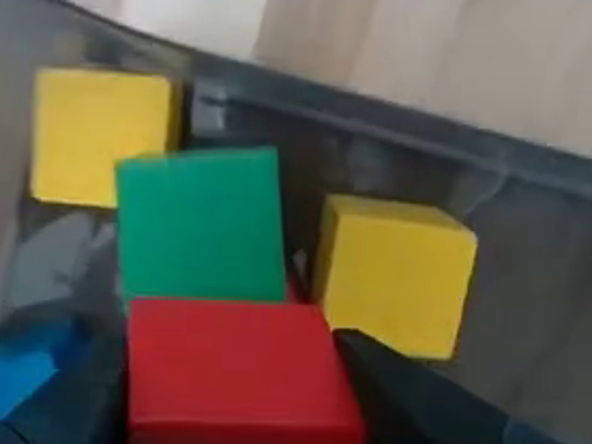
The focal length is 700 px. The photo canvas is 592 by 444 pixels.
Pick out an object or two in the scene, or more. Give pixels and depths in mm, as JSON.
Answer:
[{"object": "red cube", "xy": [234, 417], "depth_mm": 85}]

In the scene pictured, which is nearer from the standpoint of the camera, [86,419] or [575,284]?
[86,419]

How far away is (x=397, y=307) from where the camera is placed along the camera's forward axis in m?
0.16

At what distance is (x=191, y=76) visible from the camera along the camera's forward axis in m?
0.18

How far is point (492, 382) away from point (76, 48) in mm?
146

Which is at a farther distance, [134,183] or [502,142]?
[502,142]

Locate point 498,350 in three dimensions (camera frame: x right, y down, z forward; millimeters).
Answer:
(54, 35, 202)

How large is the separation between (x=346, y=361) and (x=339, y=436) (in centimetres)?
1.2

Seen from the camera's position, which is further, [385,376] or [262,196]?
[262,196]

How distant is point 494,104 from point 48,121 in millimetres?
112

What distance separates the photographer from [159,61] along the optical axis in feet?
0.60

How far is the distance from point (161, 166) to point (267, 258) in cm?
2.6

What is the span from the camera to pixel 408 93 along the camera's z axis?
0.616ft

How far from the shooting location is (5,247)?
0.617 ft

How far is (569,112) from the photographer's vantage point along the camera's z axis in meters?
0.19

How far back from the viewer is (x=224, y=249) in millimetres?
130

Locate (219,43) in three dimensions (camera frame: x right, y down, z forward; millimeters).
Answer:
(-20, -46, 182)

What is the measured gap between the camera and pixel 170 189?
0.13m
